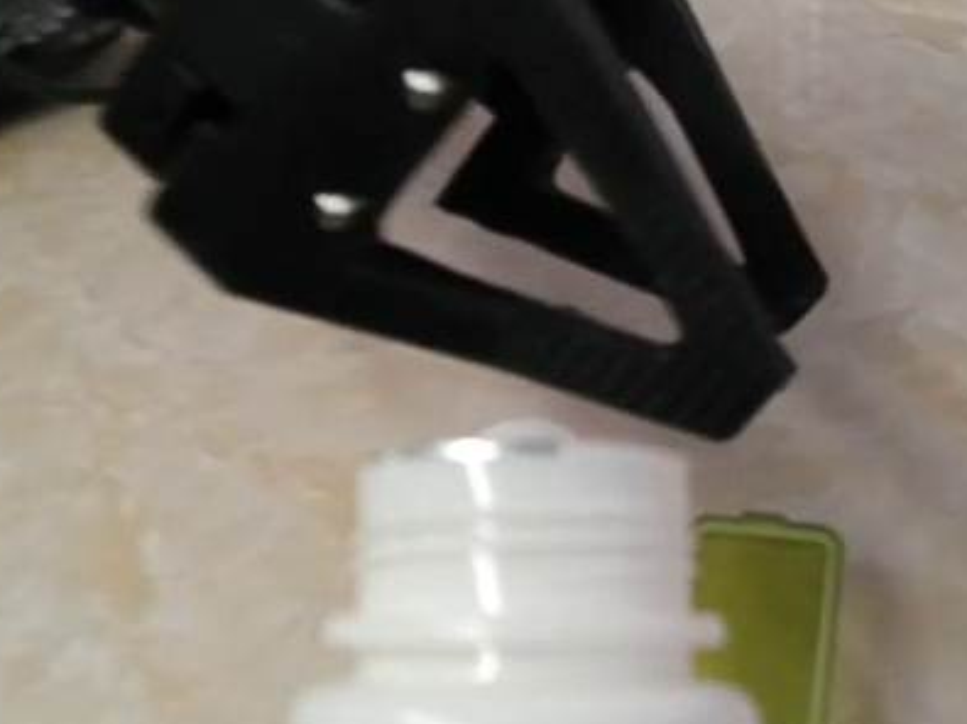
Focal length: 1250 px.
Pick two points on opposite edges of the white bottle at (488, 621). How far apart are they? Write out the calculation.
Physical size ≈ 2.5 cm
Edges: (339, 621), (716, 621)
Size in pixels = 716 - 339 = 377 px
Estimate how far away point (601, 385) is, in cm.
17.2
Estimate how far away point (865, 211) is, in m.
0.357
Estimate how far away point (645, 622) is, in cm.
7.7
